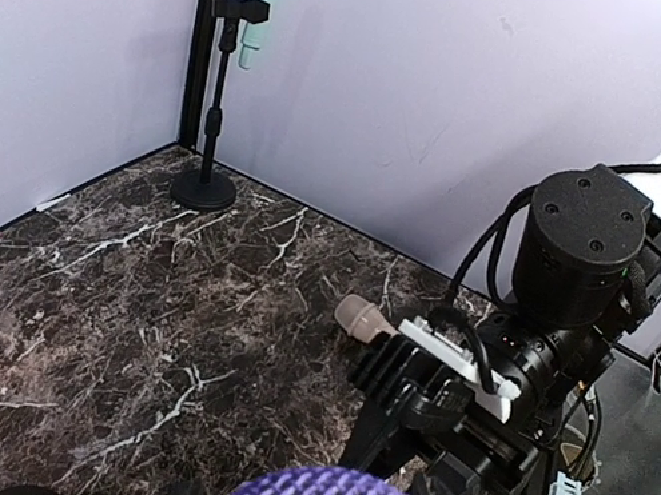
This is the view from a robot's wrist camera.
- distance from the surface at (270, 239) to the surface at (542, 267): 523mm
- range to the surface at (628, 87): 539mm
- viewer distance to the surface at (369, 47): 685mm
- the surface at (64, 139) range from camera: 608mm
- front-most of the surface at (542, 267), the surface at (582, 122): the surface at (542, 267)
